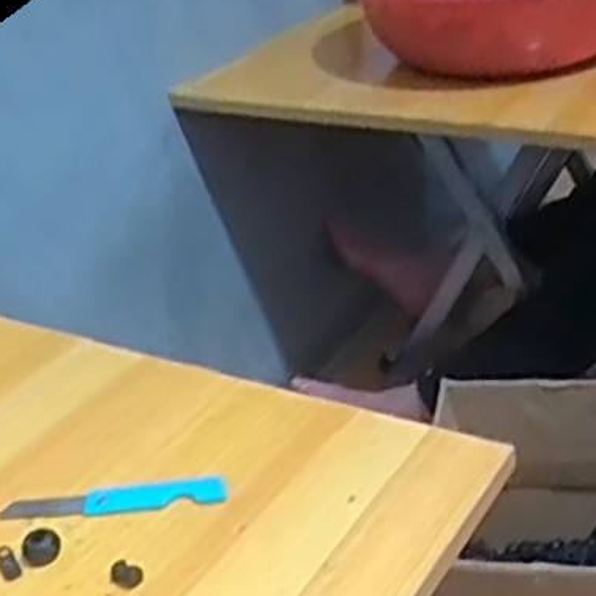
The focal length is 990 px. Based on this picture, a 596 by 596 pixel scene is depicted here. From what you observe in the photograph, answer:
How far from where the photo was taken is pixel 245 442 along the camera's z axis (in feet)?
1.76

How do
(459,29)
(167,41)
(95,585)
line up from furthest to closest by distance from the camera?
(167,41)
(459,29)
(95,585)

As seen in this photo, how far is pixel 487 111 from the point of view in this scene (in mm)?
997

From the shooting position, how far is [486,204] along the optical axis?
1132mm

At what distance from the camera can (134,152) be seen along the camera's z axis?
1.08 m

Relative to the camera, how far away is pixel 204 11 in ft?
3.69

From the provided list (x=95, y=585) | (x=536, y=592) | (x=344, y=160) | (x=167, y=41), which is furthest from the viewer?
(x=344, y=160)

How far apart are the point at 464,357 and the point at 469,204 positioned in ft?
0.73

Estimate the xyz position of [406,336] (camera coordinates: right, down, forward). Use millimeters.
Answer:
(148, 53, 1344)

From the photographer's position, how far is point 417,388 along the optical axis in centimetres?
117.0

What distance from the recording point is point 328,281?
136.4 centimetres

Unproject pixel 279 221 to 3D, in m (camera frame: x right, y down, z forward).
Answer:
(-0.023, -0.101, 1.323)

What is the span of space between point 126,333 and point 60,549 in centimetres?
68.7

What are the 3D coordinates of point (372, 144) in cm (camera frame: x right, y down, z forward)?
(9.1, -18.7, 120.6)

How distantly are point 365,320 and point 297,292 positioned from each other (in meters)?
0.10

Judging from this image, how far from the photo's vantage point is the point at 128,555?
1.550 ft

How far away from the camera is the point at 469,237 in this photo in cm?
118.4

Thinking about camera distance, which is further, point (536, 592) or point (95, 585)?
point (536, 592)

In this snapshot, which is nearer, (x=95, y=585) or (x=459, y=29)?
(x=95, y=585)

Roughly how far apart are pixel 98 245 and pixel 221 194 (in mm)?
173

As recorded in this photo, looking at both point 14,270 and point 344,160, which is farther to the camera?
point 344,160

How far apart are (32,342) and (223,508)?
0.24 metres

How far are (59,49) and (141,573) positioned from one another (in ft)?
2.13
